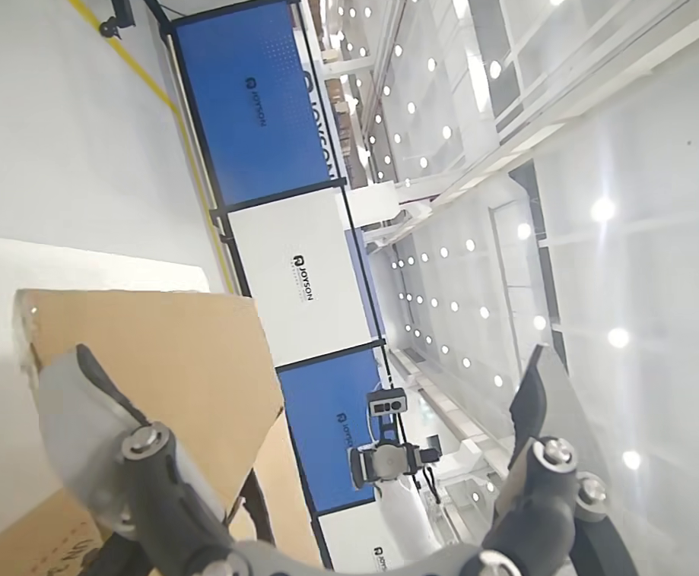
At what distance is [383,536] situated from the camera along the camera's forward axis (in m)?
3.217

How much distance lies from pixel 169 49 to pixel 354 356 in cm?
290.8

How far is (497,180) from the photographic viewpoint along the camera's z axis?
219.24 inches

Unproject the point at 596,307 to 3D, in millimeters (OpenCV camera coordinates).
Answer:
(3084, 227, 4401)

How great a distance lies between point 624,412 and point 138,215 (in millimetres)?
5373

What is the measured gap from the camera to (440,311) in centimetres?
728.4

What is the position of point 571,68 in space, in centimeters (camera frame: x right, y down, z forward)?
(228.8, -226.6, 385.0)

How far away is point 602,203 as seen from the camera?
13.748 feet

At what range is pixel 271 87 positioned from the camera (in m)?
3.065

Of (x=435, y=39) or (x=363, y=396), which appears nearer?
(x=363, y=396)

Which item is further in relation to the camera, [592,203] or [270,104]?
[592,203]

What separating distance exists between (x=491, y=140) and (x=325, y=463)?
4.773 metres

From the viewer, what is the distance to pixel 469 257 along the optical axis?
644.0cm

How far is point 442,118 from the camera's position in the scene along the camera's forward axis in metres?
5.961

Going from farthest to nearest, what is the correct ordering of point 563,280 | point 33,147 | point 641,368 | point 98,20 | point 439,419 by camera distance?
point 439,419 → point 563,280 → point 641,368 → point 98,20 → point 33,147

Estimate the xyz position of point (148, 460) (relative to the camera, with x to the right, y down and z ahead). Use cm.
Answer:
(-4.2, 3.6, 7.2)

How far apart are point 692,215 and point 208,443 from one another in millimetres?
4723

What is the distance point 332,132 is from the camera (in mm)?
3166

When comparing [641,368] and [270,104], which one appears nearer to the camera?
[270,104]

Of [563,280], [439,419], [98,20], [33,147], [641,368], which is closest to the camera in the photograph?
[33,147]

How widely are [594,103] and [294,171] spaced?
10.660 ft

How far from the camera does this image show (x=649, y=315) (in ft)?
12.609

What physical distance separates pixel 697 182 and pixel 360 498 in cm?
439.0
